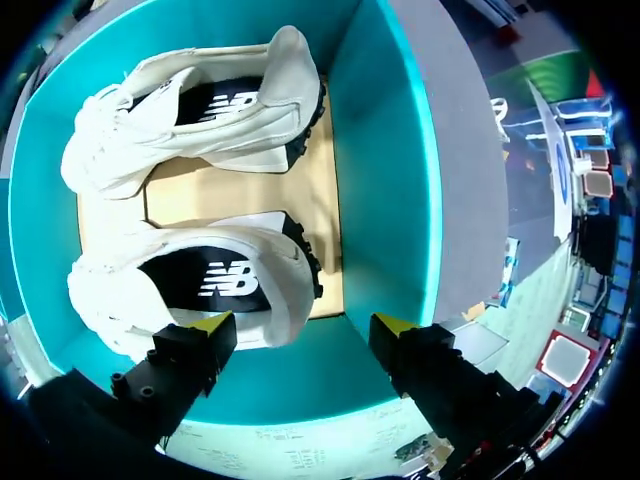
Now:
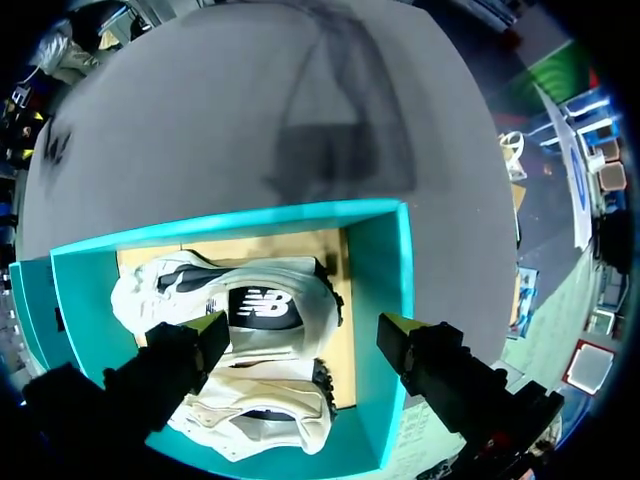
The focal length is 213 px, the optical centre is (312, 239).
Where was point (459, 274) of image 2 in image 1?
[450, 158]
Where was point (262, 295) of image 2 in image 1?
[229, 101]
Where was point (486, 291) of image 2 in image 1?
[480, 192]
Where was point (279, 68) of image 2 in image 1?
out of view
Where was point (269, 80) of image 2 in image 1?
out of view
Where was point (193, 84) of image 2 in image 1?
out of view
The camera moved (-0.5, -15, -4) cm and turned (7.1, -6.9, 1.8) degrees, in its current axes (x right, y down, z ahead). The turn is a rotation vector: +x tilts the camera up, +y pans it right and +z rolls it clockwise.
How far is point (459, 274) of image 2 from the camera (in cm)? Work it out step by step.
In image 1: (450, 158)
Lens distortion: too large to triangulate
Estimated depth: about 27.1 cm
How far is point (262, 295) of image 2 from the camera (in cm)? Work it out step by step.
In image 1: (229, 101)
Lens distortion: too large to triangulate
Estimated depth: about 20.1 cm
